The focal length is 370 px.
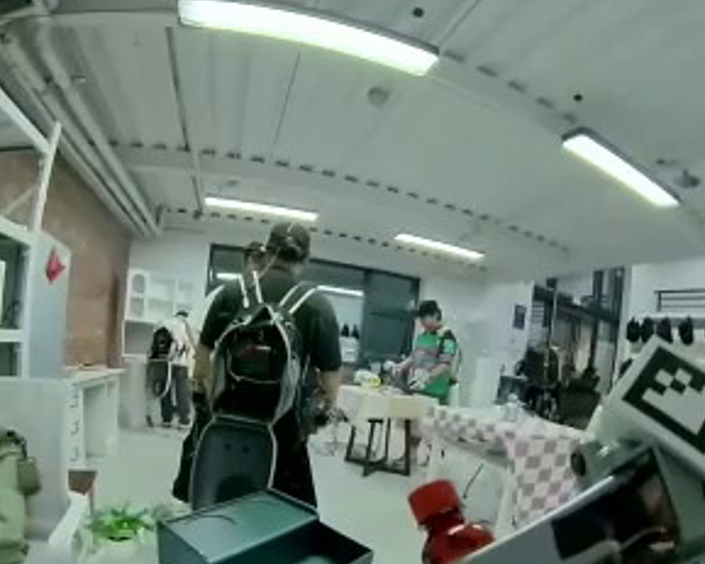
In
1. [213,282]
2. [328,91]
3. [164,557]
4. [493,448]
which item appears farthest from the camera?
[213,282]

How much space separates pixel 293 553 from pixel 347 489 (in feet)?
7.460

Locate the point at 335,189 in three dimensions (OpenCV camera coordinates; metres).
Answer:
(-0.169, -0.943, 3.902)

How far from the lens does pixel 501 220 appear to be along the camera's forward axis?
4317mm

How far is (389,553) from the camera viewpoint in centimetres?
160.5

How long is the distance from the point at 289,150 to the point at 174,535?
348.6cm

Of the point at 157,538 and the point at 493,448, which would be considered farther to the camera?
the point at 493,448

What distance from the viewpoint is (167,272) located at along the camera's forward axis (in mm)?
4626

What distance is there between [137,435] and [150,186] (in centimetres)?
277.8

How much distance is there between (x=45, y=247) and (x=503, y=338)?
510.8 cm

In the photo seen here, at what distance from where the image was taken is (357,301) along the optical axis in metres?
4.856

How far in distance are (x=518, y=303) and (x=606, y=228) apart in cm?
171.0

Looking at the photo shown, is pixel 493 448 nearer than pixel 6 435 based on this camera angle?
No

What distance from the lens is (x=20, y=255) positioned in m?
1.338

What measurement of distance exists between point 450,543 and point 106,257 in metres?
4.560

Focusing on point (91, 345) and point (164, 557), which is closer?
point (164, 557)

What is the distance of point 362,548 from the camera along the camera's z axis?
0.467 meters

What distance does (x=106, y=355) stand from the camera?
3650 millimetres

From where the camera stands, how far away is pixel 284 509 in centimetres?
55.6

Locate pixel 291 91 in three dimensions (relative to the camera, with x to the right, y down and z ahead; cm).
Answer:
(-42.1, -139.5, 272.1)

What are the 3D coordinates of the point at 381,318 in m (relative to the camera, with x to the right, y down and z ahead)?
(0.382, 0.464, 4.836)

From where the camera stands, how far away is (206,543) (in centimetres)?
40.9

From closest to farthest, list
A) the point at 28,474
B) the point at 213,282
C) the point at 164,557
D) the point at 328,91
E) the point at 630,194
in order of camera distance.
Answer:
1. the point at 164,557
2. the point at 28,474
3. the point at 328,91
4. the point at 630,194
5. the point at 213,282
